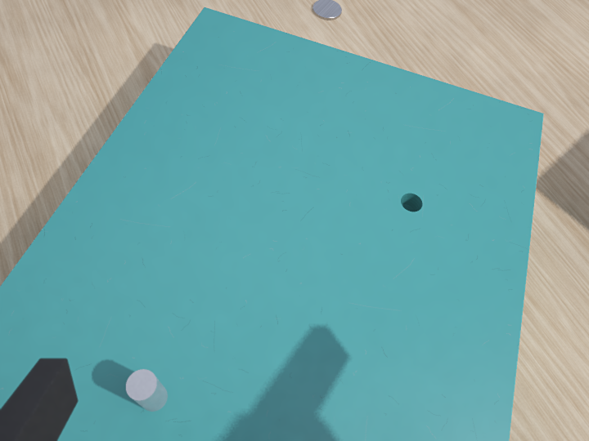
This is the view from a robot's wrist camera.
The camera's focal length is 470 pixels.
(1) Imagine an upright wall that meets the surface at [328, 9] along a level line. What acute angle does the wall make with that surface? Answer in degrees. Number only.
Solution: 90
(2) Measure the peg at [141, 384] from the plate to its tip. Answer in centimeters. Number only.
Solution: 2
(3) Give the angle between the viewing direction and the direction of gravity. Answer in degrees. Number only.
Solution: 30
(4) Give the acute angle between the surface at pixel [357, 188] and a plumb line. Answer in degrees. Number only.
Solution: 90
